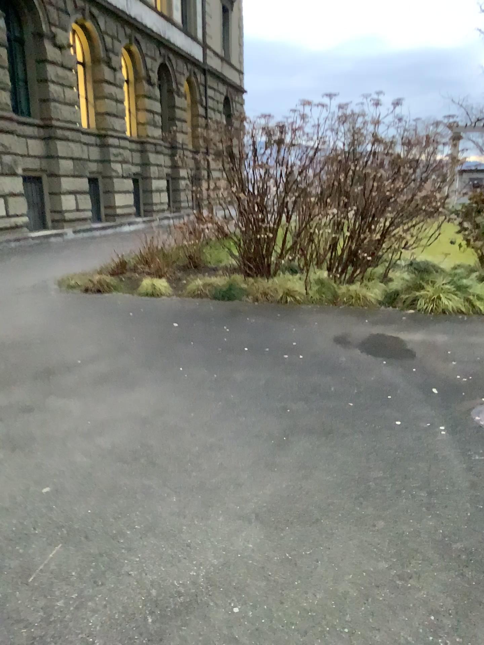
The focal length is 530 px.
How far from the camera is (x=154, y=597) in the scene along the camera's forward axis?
2.02m

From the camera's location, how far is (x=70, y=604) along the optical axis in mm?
1971

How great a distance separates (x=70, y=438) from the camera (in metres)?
3.26

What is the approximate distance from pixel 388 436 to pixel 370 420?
0.79ft

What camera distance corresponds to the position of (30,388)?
13.3 ft

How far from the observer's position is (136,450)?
313cm

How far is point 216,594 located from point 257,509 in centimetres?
60

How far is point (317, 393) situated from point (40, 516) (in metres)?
2.24

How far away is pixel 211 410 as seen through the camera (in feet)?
12.3

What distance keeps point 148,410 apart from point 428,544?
6.63ft

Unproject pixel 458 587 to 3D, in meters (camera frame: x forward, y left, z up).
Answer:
(2.11, -0.86, -1.07)

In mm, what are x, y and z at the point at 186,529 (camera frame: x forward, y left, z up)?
(2438, 248, -976)

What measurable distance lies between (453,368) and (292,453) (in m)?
2.13

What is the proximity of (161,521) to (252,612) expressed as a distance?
682mm

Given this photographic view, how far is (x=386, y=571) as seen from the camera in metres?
2.19

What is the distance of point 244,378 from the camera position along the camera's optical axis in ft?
14.3

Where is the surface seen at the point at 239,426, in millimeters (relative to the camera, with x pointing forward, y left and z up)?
(3531, 10, -730)

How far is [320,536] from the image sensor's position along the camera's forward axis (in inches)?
94.5
